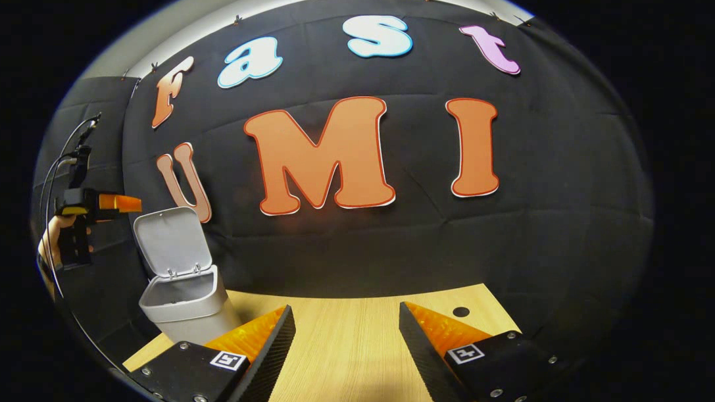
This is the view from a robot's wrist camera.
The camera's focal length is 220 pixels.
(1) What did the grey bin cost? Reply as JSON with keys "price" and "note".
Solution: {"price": null, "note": "can't tell the price from a photo"}
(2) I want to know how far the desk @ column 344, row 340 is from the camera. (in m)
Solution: 0.504m.
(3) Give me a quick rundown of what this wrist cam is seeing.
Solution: A fisheye view over a light wooden tabletop, with two black and orange gripper fingers reaching in from the bottom. A small grey bin stands open on the left, and a hand holding another black and orange device shows at the far left edge. Behind it all is a black cloth backdrop with big colourful letters spelling "Fast UMI".
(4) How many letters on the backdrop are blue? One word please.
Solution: Two
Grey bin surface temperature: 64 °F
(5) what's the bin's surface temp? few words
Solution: 64 °F
